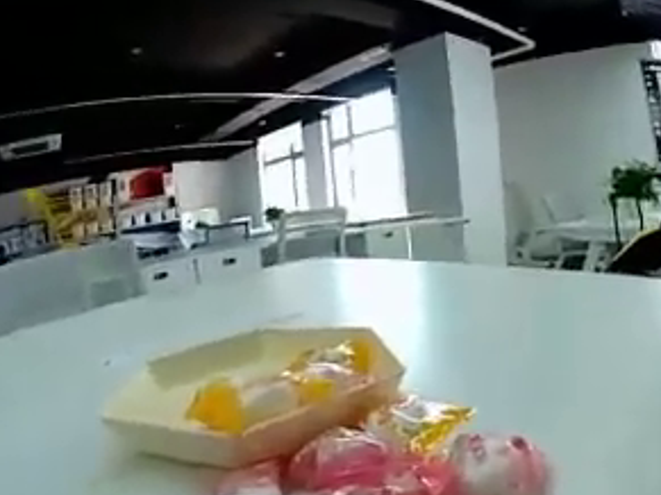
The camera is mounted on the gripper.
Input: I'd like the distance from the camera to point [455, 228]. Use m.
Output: 3.93
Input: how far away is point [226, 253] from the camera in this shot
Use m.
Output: 2.62
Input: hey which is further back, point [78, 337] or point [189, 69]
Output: point [189, 69]
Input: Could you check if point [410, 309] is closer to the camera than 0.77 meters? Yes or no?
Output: Yes
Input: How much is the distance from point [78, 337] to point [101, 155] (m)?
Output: 6.25
